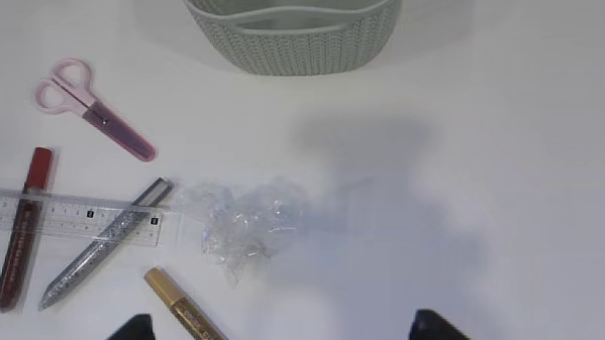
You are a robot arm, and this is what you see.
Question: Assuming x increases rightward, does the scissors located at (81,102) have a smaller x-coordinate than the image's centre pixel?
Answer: Yes

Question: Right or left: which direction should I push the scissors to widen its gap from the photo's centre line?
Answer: Left

